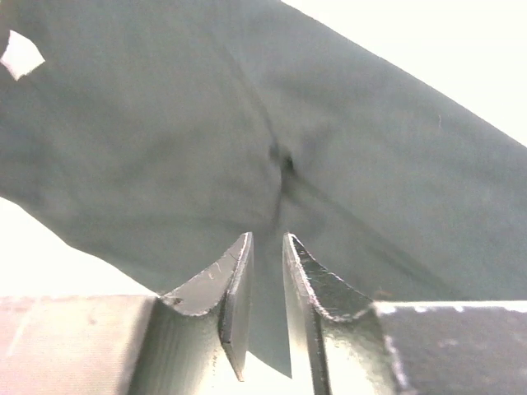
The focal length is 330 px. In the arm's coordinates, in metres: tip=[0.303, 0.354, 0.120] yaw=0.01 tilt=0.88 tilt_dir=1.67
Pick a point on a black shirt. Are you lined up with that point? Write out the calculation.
Black shirt: at (370, 164)
Going straight down, the gripper lands at: (283, 225)
Error right in the picture: about 0.065 m
Error up in the picture: about 0.046 m
Picture right, in the arm's axes = (cos(yaw), sin(yaw)) = (cos(0.01), sin(0.01)) = (1.000, 0.010)
Picture up, in the arm's axes = (-sin(yaw), cos(yaw)) = (-0.010, 1.000)
Move = error right * picture right + error up * picture up = 0.065 * (1.000, 0.010) + 0.046 * (-0.010, 1.000) = (0.065, 0.047) m
Goal = tip + move = (0.303, 0.354) + (0.065, 0.047) = (0.368, 0.401) m
Distance to move = sqrt(0.065^2 + 0.047^2) = 0.080 m
Lined up (within 0.02 m)? 0.080 >= 0.02, so no
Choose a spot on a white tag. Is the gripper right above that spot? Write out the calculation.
White tag: at (20, 53)
Going straight down, the gripper lands at: (283, 225)
Error right in the picture: about -0.207 m
Error up in the picture: about 0.136 m
Picture right, in the arm's axes = (cos(yaw), sin(yaw)) = (cos(0.01), sin(0.01)) = (1.000, 0.010)
Picture up, in the arm's axes = (-sin(yaw), cos(yaw)) = (-0.010, 1.000)
Move = error right * picture right + error up * picture up = -0.207 * (1.000, 0.010) + 0.136 * (-0.010, 1.000) = (-0.208, 0.134) m
Goal = tip + move = (0.303, 0.354) + (-0.208, 0.134) = (0.095, 0.488) m
Distance to move = sqrt((-0.208)^2 + 0.134^2) = 0.247 m
Lined up (within 0.02 m)? 0.247 >= 0.02, so no
